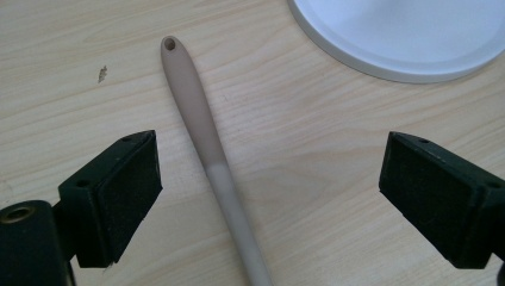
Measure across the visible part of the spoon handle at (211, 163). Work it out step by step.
True size ≈ 1.7 cm
Edges: (202, 167), (226, 158)
Size in pixels = √((226 − 202)² + (167 − 158)²) = 26 px
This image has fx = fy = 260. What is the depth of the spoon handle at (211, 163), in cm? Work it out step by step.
Distance from the camera = focal length × true size / size in pixels = 260 × 1.7 / 26 = 17.0 cm
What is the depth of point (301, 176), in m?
0.185
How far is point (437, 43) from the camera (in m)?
0.212
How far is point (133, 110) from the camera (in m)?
0.201
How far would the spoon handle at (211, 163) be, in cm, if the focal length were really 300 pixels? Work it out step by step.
Distance from the camera = focal length × true size / size in pixels = 300 × 1.7 / 26 = 19.6 cm
